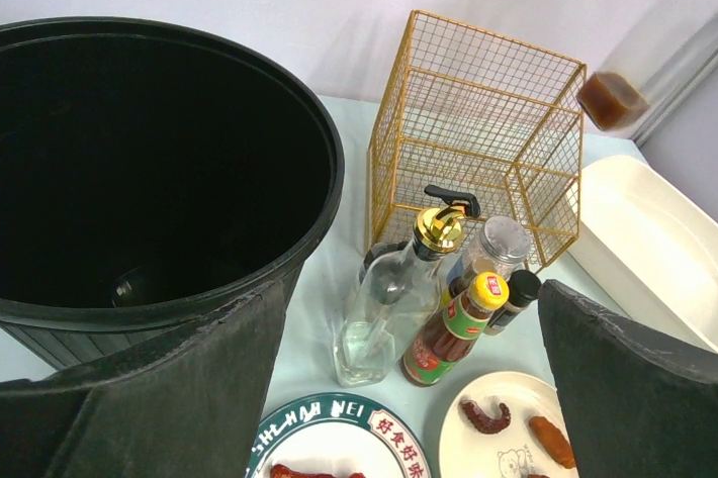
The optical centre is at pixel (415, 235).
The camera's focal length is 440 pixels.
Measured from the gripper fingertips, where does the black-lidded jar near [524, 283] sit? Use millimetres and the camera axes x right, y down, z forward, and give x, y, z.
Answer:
(128, 36, 356)
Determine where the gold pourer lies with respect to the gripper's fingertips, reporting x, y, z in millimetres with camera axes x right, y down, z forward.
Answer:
(17, -29, 147)
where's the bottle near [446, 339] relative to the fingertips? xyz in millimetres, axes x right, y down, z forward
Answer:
(31, 80, 269)
